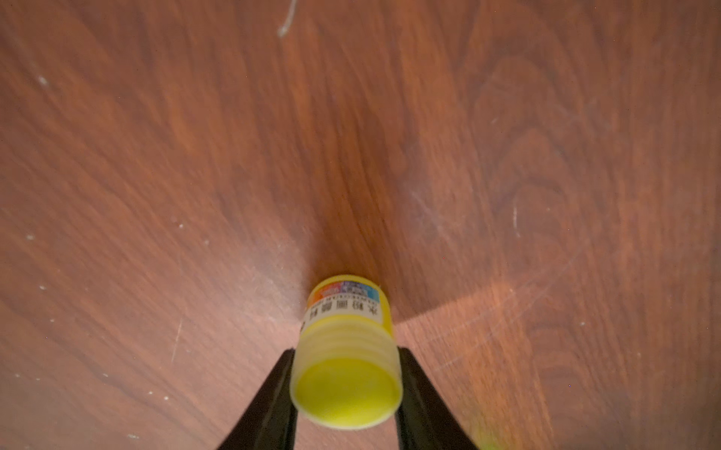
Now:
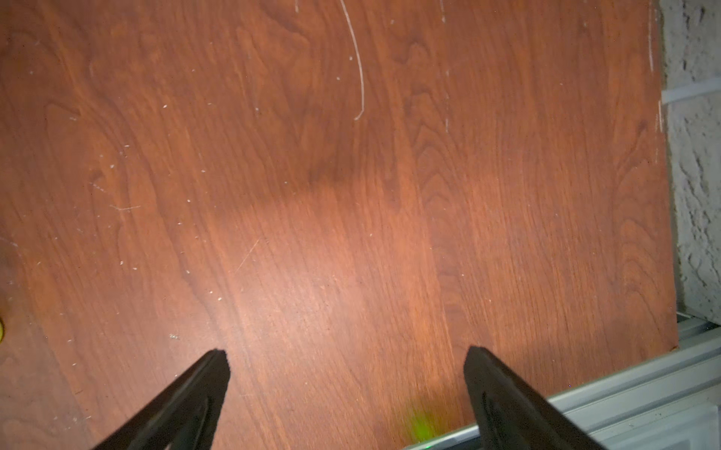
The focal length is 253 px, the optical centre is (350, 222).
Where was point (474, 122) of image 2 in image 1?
out of view
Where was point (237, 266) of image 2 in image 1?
[168, 361]
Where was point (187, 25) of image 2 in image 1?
out of view
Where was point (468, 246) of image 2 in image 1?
[602, 274]
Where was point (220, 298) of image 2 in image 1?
[167, 398]
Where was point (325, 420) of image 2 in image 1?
out of view
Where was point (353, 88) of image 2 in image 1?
out of view
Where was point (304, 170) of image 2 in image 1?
[202, 194]
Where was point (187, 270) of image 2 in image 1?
[103, 373]
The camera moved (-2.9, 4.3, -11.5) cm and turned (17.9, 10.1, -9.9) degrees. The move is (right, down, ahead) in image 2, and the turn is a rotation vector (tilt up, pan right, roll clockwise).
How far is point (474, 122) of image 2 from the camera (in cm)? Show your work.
Match in image 1: out of view, so can't triangulate
Estimated depth ≈ 19.8 cm
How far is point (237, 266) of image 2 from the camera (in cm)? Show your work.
Match in image 1: (168, 361)
Lens distortion: small, but non-square pixels can throw off triangulation
Estimated depth ≈ 19.5 cm
